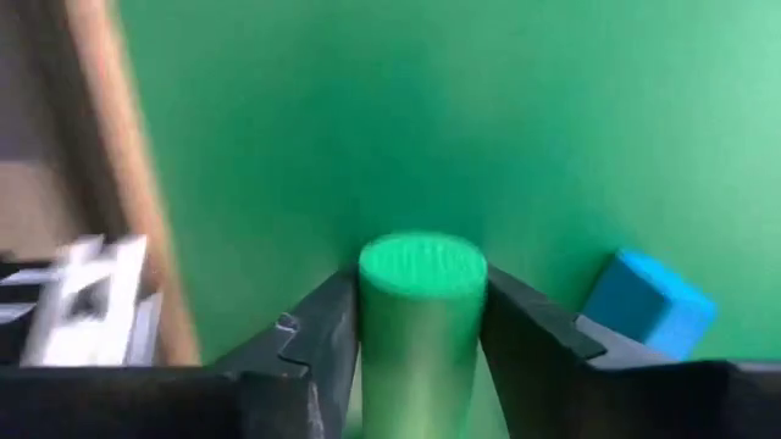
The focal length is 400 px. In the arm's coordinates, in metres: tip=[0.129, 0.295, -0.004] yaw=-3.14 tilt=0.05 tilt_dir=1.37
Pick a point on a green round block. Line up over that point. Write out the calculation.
Green round block: pixel (422, 304)
Going straight down, the gripper lands at: (428, 285)
Gap right in the image ≈ -0.004 m
Gap up in the image ≈ 0.012 m, ignoring height (the point only appears below the landing spot because of the viewpoint)
Image right, in the arm's axes = (cos(yaw), sin(yaw)) = (cos(-3.14), sin(-3.14)) = (-1.000, -0.002)
Image up, in the arm's axes = (-sin(yaw), cos(yaw)) = (0.002, -1.000)
Move = gap right × image right + gap up × image up = -0.004 × (-1.000, -0.002) + 0.012 × (0.002, -1.000) = (0.004, -0.012) m
New position = tip + move = (0.129, 0.295) + (0.004, -0.012) = (0.133, 0.283) m
Distance to move = √(0.004² + (-0.012)²) = 0.013 m
Lined up to begin with (within 0.02 m)? 0.013 < 0.02, so yes
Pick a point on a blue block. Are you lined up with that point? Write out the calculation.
Blue block: pixel (644, 304)
Going straight down, the gripper lands at: (428, 285)
Gap right in the image ≈ 0.052 m
Gap up in the image ≈ 0.003 m
Image right, in the arm's axes = (cos(yaw), sin(yaw)) = (cos(-3.14), sin(-3.14)) = (-1.000, -0.002)
Image up, in the arm's axes = (-sin(yaw), cos(yaw)) = (0.002, -1.000)
Move = gap right × image right + gap up × image up = 0.052 × (-1.000, -0.002) + 0.003 × (0.002, -1.000) = (-0.052, -0.003) m
New position = tip + move = (0.129, 0.295) + (-0.052, -0.003) = (0.077, 0.292) m
Distance to move = √((-0.052)² + (-0.003)²) = 0.052 m
Lined up (within 0.02 m)? 0.052 ≥ 0.02, so no
